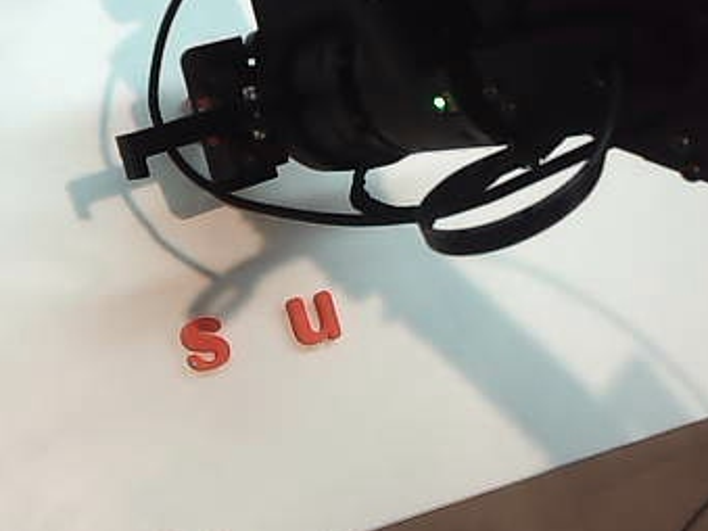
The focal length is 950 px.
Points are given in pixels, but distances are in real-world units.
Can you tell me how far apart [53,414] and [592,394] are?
0.895 feet

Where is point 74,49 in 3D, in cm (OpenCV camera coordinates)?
(-13.4, -10.4, 44.1)

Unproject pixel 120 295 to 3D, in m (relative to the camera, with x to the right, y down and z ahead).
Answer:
(-0.105, 0.014, 0.420)

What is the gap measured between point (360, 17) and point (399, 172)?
21.9 centimetres

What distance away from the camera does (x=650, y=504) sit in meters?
1.430

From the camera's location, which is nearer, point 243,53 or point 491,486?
point 243,53

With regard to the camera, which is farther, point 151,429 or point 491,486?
point 491,486

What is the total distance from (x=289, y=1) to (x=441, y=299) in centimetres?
19.3

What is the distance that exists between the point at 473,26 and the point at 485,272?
24.9 cm

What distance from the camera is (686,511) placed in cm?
145.2

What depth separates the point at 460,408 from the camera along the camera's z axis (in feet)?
1.557

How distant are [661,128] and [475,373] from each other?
26.0 centimetres

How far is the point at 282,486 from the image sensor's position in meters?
0.428

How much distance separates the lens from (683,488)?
4.796ft

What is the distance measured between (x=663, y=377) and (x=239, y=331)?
0.238 m

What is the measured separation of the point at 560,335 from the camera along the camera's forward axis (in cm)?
51.0

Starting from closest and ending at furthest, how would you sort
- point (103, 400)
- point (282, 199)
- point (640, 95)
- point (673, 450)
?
point (640, 95), point (103, 400), point (282, 199), point (673, 450)

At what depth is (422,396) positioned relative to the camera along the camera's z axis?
468 millimetres

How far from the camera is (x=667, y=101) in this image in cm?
23.2

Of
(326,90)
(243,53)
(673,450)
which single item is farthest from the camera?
(673,450)

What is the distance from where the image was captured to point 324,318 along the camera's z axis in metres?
0.456

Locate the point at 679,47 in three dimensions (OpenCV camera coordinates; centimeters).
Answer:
(7.5, -5.1, 22.4)

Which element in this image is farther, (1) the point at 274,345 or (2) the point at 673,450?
(2) the point at 673,450
